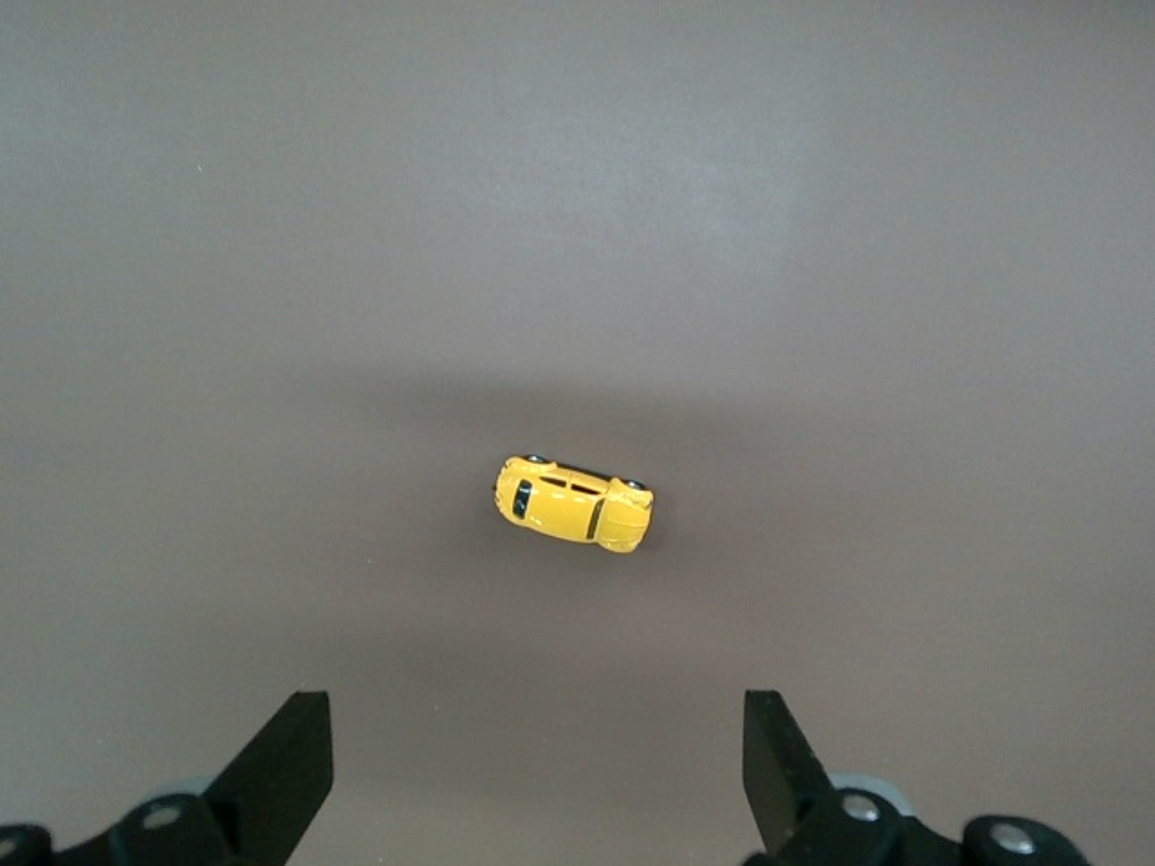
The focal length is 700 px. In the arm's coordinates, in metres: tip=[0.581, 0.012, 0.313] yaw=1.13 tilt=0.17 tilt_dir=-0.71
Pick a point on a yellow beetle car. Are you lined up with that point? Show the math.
Yellow beetle car: pixel (560, 500)
Spot straight below the gripper: (589, 412)
Gap right in the image ≈ -0.019 m
Gap up in the image ≈ -0.051 m
Image right, in the arm's axes = (cos(yaw), sin(yaw)) = (cos(1.13), sin(1.13)) = (0.427, 0.904)
Image up, in the arm's axes = (-sin(yaw), cos(yaw)) = (-0.904, 0.427)
Move = gap right · image right + gap up · image up = -0.019 · (0.427, 0.904) + (-0.051) · (-0.904, 0.427) = (0.038, -0.039) m
New position = tip + move = (0.581, 0.012) + (0.038, -0.039) = (0.619, -0.027) m
Length of the move = √(0.038² + (-0.039)²) = 0.054 m
Lined up (within 0.02 m)? 0.054 ≥ 0.02, so no
